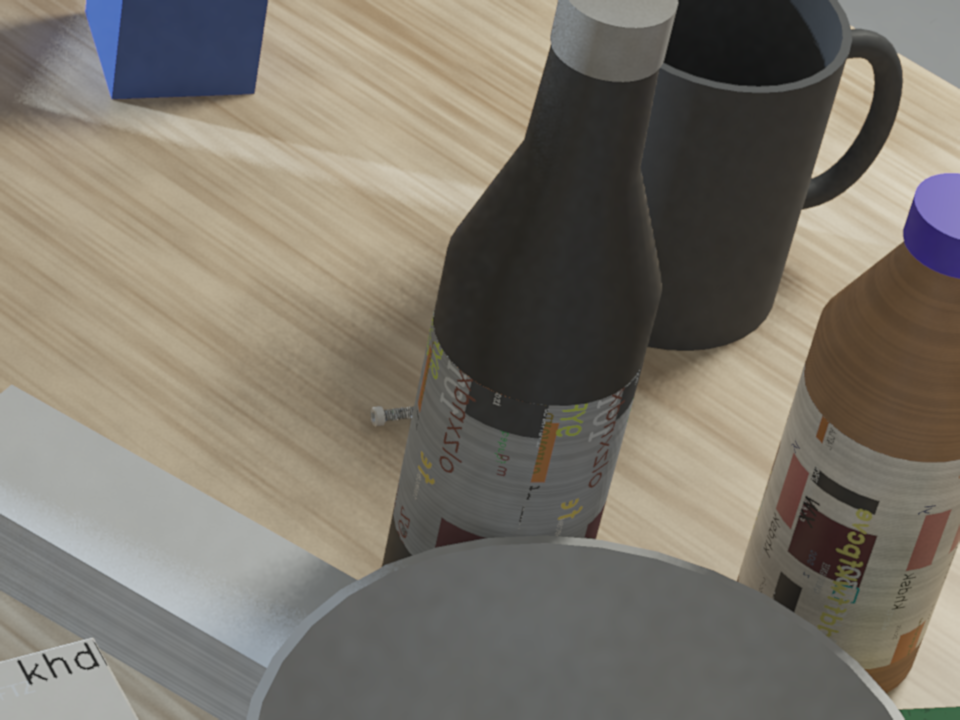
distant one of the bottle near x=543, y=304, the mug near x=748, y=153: mug
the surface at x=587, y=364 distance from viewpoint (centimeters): 84.3
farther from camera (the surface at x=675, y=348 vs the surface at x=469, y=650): surface at x=675, y=348
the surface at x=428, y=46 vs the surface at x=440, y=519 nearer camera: surface at x=440, y=519
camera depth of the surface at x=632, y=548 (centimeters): 88.7
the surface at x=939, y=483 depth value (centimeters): 88.7
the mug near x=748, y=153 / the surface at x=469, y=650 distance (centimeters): 20.6
